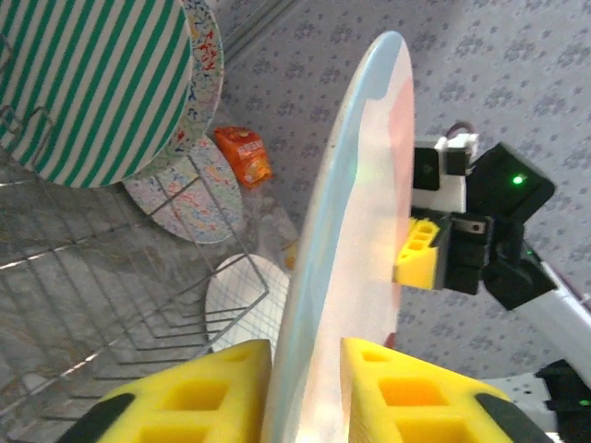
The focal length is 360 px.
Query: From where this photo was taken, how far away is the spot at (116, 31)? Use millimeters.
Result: I'd estimate 349 mm.
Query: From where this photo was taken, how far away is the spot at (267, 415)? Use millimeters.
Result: I'd estimate 62 mm.
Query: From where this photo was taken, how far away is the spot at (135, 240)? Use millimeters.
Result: I'd estimate 478 mm.
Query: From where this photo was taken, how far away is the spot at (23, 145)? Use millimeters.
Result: I'd estimate 386 mm.
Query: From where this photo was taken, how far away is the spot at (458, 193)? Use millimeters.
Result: I'd estimate 308 mm.
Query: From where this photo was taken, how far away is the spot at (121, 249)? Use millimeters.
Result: I'd estimate 456 mm.
